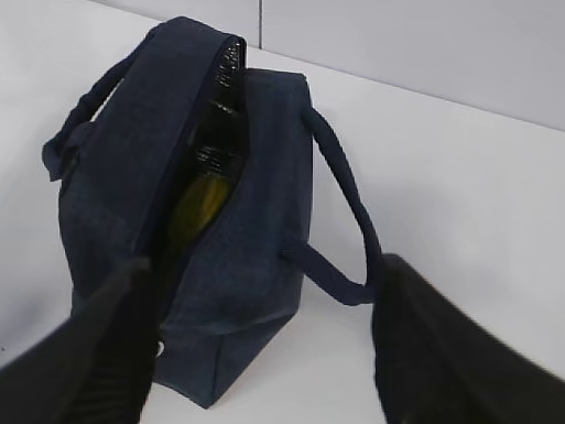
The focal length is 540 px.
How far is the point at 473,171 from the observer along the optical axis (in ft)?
1.93

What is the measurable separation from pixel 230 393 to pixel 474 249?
0.26 metres

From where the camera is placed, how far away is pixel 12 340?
0.46m

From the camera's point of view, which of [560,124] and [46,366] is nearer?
[46,366]

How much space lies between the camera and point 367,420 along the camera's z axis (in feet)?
1.37

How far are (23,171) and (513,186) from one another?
529 millimetres

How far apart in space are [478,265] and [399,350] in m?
0.44

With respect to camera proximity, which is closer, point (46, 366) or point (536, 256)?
point (46, 366)

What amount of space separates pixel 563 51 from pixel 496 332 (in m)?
0.28

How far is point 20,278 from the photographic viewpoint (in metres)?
0.51

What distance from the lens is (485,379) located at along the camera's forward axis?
0.08m

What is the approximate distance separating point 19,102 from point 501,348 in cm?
70.6

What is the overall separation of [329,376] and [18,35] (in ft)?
2.14

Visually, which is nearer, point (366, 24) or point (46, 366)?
point (46, 366)

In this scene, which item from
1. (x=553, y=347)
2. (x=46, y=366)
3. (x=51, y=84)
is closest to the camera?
(x=46, y=366)

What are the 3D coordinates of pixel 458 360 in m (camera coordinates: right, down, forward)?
(0.025, 0.021, 0.080)

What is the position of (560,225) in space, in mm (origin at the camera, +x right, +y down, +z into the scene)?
(269, 12, 539)

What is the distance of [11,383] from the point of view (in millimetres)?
73

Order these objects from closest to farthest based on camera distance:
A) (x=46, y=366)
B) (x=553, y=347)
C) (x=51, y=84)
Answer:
(x=46, y=366) < (x=553, y=347) < (x=51, y=84)

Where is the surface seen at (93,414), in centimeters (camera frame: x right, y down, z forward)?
(-2.7, 2.9, 7.9)

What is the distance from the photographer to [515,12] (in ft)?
1.70

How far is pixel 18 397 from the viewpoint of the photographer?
7.0 centimetres

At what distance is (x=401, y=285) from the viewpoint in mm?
103
